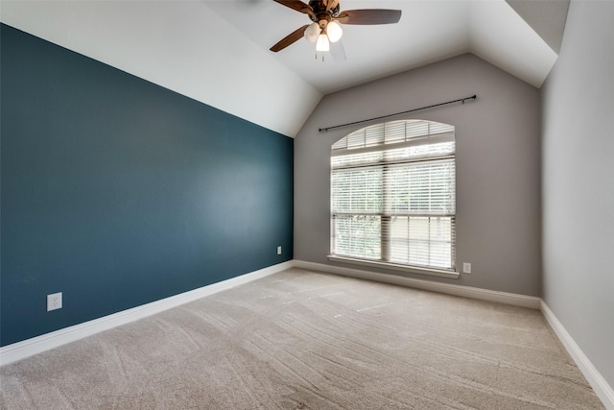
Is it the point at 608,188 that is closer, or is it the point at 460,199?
the point at 608,188

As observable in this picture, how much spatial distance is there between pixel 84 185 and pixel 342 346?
2.56 metres

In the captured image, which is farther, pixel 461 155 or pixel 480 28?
pixel 461 155

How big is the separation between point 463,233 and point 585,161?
1.51 m

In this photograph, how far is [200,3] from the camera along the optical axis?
2.22 meters

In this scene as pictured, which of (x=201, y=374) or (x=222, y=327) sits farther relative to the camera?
(x=222, y=327)

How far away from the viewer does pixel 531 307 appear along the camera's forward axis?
2602mm

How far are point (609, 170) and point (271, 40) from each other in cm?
302

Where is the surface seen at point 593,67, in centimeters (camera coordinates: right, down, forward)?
(176, -84, 149)

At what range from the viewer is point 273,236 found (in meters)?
4.07

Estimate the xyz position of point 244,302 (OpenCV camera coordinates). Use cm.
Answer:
(-72, 112, 278)

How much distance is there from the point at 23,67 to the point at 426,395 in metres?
3.56

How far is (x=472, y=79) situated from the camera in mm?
2934

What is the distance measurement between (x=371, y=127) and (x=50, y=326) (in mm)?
4077

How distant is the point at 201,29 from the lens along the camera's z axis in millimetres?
2408

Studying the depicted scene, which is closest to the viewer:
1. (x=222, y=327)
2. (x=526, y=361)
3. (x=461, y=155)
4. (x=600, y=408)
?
(x=600, y=408)

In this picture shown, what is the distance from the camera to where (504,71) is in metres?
2.75

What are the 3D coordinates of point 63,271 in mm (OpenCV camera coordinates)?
(-1998, 544, 1996)

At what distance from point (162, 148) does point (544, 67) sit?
387 centimetres

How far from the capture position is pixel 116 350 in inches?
73.4

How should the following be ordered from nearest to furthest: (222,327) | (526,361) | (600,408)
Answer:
(600,408)
(526,361)
(222,327)

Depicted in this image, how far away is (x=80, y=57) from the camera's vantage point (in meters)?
2.08

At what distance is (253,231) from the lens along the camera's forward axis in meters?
3.73
